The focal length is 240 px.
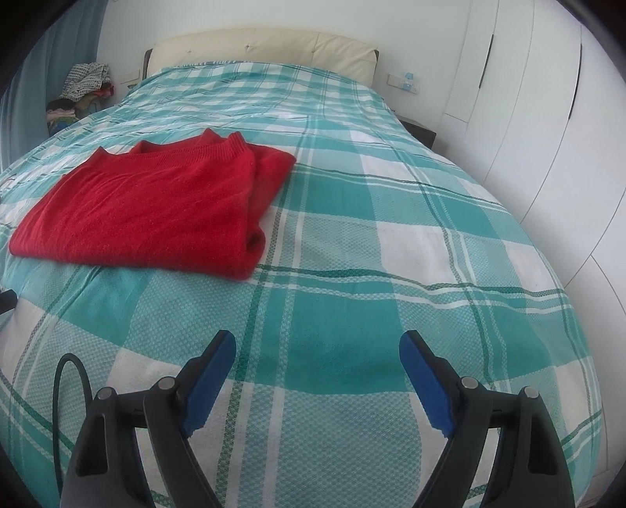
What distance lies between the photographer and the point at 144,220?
158 millimetres

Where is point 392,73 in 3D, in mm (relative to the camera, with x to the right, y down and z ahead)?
(558, -1432, 1264)

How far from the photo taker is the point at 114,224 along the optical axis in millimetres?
150

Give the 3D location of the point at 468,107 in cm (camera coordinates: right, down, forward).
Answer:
(105.4, -111.4, 112.7)

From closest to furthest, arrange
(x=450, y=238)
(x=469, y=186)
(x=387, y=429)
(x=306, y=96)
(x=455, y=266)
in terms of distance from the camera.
(x=387, y=429), (x=455, y=266), (x=450, y=238), (x=469, y=186), (x=306, y=96)

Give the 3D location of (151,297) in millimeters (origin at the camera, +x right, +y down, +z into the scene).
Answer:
(-110, 20, 134)

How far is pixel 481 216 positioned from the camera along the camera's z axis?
0.27 metres

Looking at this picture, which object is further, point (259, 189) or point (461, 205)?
point (461, 205)

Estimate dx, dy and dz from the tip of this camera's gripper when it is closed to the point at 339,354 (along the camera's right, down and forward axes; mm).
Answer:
(13, 14, 5)

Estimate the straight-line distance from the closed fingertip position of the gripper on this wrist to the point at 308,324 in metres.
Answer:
0.02

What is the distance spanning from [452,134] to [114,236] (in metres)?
1.95

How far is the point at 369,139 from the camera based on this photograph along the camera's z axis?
43.9cm

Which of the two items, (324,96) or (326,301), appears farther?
(324,96)

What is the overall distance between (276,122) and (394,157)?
301 millimetres

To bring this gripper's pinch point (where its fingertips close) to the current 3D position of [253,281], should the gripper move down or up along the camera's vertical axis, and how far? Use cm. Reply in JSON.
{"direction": "up", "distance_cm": 2.7}

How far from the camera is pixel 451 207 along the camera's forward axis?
0.899 feet

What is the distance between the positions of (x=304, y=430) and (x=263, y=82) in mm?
1448

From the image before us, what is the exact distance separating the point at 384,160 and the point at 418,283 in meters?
0.25

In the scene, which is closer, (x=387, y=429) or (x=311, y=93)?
(x=387, y=429)

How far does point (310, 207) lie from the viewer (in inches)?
9.65

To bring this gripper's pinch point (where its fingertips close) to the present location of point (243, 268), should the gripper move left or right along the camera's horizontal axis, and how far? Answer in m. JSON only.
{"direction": "left", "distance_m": 0.051}

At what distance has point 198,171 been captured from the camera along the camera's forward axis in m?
0.23

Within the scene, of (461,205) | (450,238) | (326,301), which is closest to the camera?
(326,301)

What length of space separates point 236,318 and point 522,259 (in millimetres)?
327

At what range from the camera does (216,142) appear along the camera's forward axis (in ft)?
0.95

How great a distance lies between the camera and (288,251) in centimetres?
19.9

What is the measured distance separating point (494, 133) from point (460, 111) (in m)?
0.46
